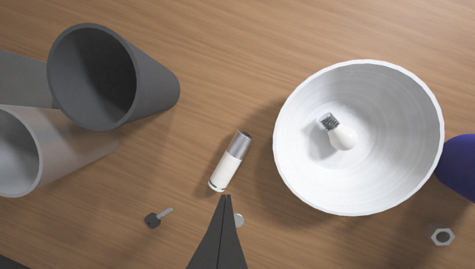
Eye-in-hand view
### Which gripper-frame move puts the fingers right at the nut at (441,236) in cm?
right by 22.8 cm, down by 6.0 cm and forward by 2.5 cm

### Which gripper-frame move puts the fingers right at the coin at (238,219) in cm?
right by 1.1 cm, down by 6.2 cm and forward by 5.2 cm

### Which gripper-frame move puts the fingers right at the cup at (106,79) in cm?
left by 11.3 cm, up by 10.2 cm and forward by 3.9 cm

